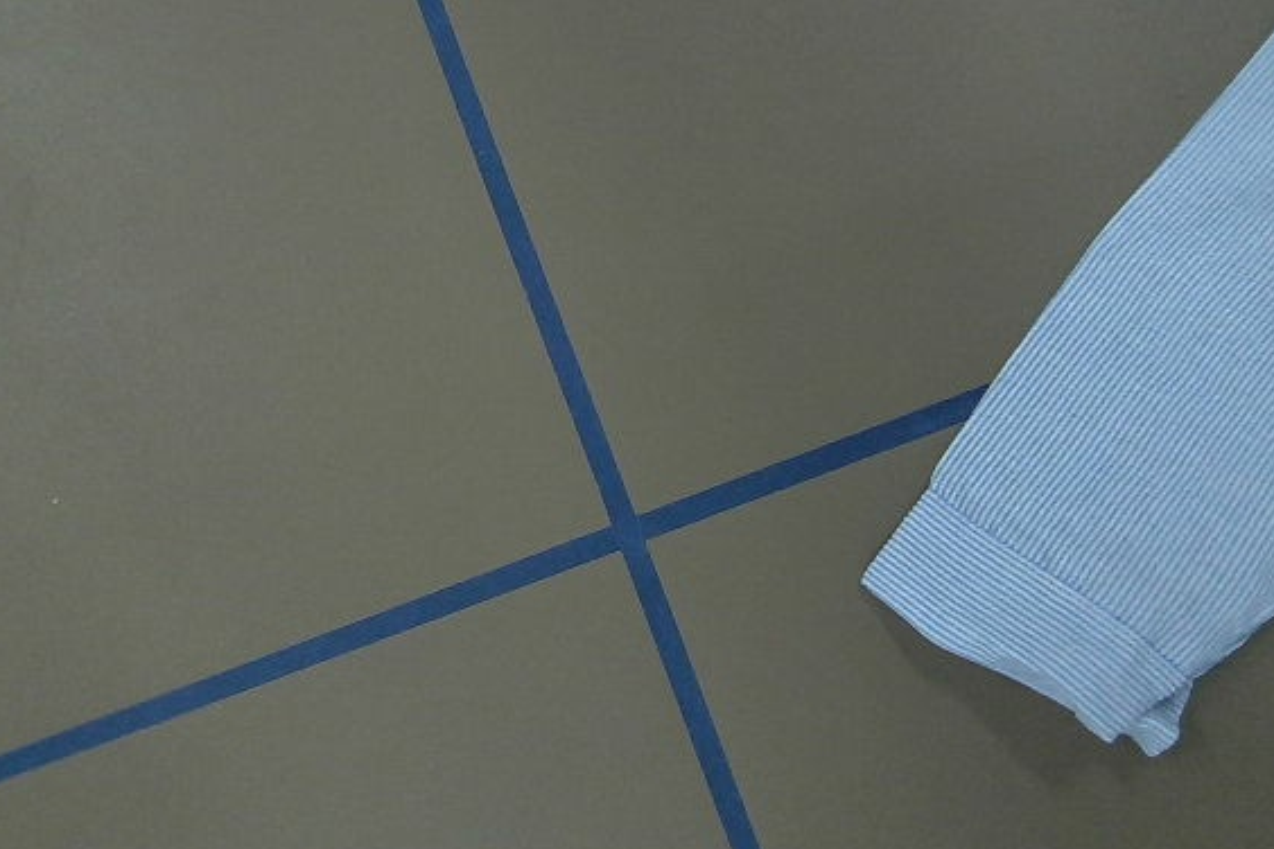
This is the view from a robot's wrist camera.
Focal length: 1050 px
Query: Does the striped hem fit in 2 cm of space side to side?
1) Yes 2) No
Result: 2)
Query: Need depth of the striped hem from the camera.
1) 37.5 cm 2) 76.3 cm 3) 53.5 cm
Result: 1)
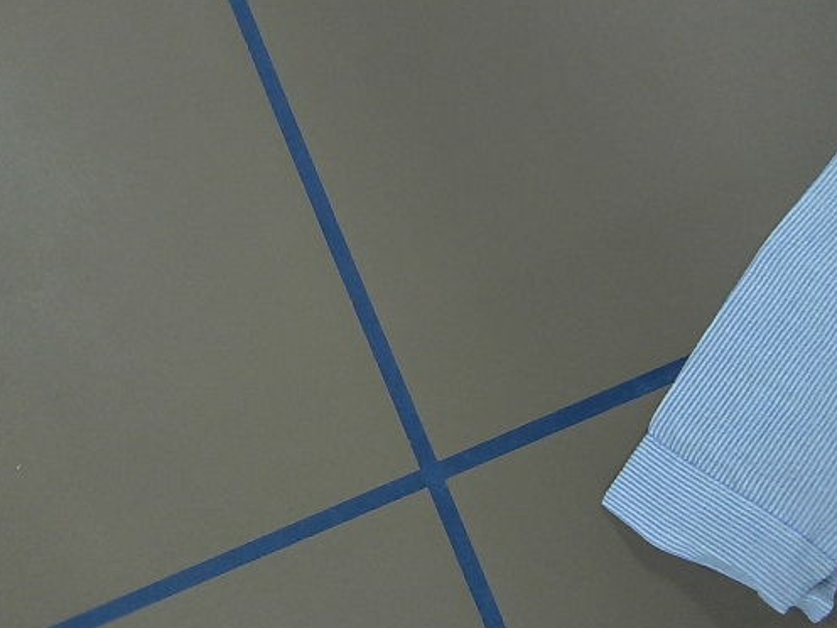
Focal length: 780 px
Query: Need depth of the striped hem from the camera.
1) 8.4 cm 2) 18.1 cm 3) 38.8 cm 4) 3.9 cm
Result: 3)
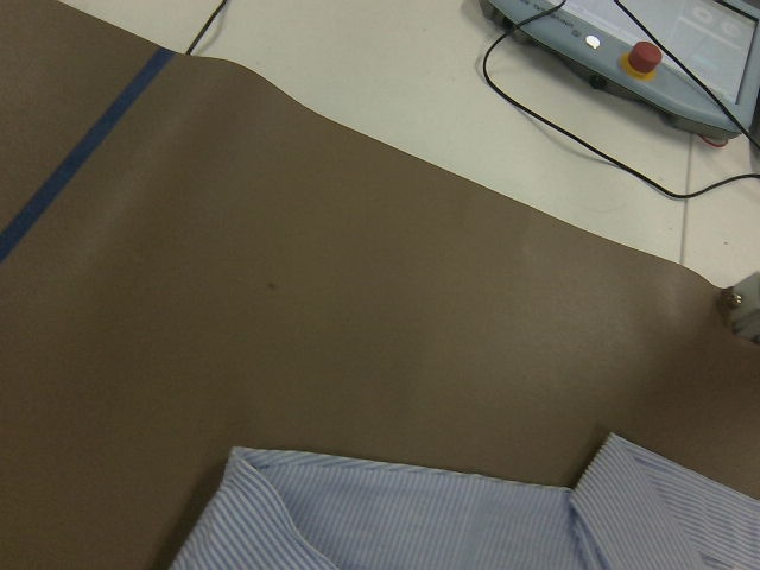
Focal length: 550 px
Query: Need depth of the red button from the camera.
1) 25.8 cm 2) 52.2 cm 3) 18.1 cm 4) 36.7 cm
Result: 2)
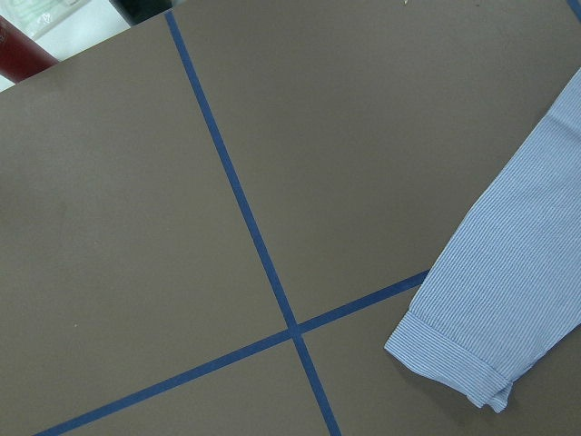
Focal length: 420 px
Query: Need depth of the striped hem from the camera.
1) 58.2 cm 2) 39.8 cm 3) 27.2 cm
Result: 2)
